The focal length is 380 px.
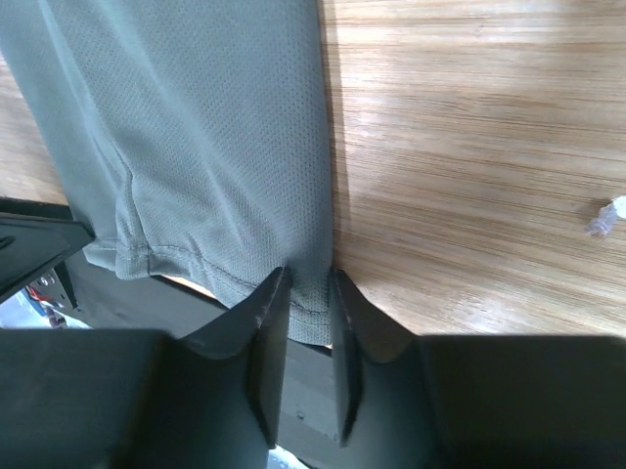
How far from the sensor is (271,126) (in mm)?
122

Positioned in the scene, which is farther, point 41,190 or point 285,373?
point 41,190

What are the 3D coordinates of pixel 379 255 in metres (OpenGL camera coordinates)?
(0.023, -0.008, -0.135)

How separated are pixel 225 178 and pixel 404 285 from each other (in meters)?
0.08

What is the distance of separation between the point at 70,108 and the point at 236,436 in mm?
191

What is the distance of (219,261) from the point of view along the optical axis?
17.2cm

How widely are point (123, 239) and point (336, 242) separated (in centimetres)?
11.8

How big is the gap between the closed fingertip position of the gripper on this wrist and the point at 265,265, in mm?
19

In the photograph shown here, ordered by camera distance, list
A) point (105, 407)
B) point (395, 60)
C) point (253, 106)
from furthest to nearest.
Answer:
point (253, 106)
point (395, 60)
point (105, 407)

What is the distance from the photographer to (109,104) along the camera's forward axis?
15.8 cm

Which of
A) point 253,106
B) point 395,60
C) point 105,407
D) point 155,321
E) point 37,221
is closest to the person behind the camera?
point 105,407

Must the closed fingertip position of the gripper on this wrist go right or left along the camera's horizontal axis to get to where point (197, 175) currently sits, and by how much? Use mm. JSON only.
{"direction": "left", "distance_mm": 45}

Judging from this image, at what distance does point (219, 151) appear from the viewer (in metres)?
0.14

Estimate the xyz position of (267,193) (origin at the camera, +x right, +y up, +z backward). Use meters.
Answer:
(-0.017, 0.014, -0.135)

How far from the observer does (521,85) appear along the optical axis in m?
0.09

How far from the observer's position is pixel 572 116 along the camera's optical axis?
8.5 cm

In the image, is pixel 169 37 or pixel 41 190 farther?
pixel 41 190

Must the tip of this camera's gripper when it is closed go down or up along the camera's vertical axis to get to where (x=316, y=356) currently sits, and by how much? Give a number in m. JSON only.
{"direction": "down", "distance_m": 0.041}

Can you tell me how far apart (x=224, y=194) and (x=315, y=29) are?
0.231 ft

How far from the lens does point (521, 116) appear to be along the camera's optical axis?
0.09 meters

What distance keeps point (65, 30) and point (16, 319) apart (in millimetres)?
490

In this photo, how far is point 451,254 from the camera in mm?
119

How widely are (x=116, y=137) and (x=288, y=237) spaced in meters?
0.09

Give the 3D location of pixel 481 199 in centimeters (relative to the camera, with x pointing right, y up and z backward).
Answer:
(4.6, 0.9, -10.5)

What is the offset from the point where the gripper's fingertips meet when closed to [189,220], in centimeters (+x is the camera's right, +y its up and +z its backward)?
(-5.3, 2.4, -2.2)

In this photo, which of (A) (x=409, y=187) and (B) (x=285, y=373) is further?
(B) (x=285, y=373)

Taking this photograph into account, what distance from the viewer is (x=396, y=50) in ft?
0.32
